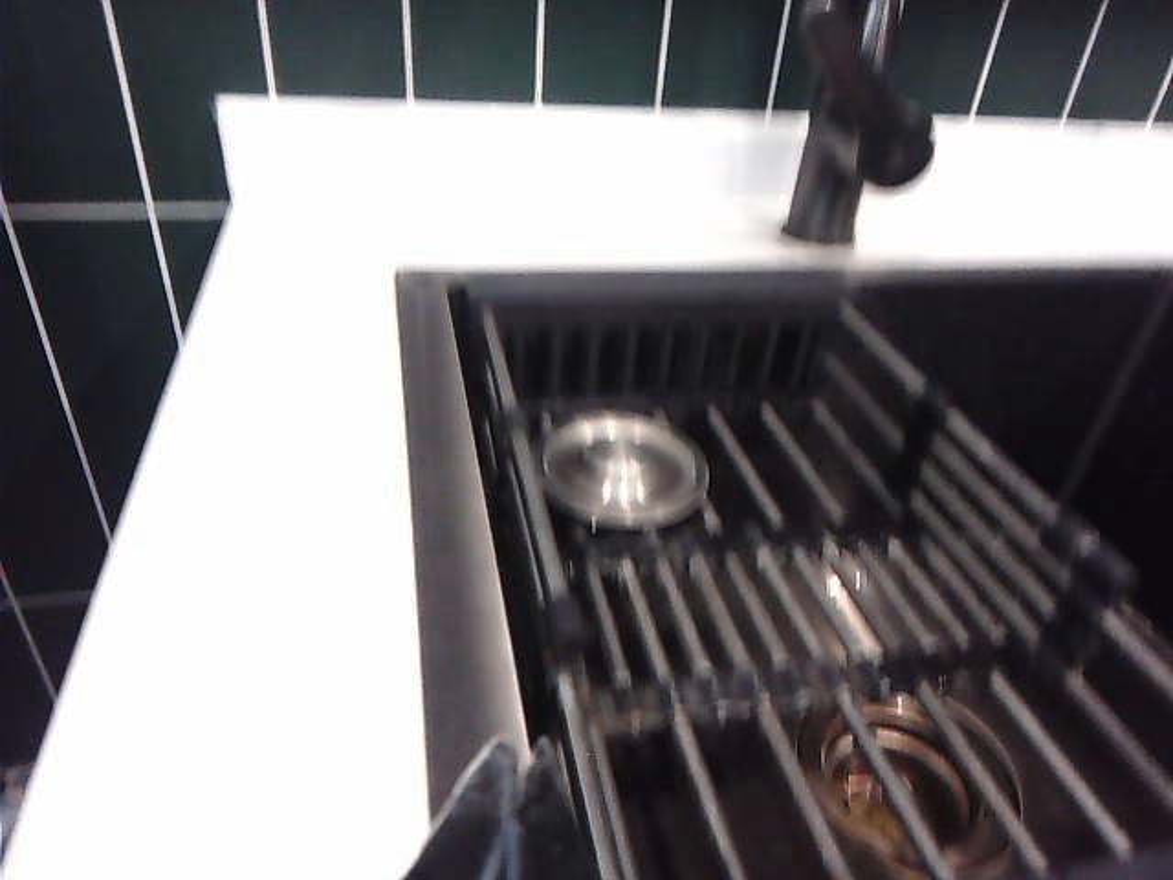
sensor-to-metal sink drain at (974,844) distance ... 11 inches
